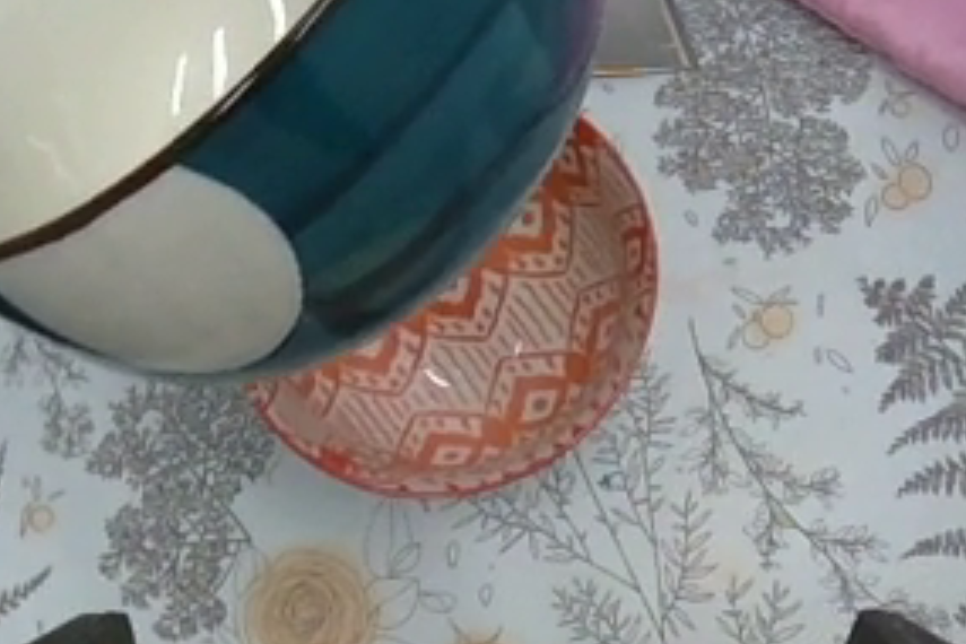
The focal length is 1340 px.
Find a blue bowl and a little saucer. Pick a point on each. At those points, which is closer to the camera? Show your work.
Blue bowl: pixel (177, 150), depth ≈ 15.1 cm
Little saucer: pixel (503, 374), depth ≈ 39.1 cm
Comparison: 15.1 < 39.1
Closer: blue bowl
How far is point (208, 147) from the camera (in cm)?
15.2
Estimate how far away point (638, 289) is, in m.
0.349
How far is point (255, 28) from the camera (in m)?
0.236
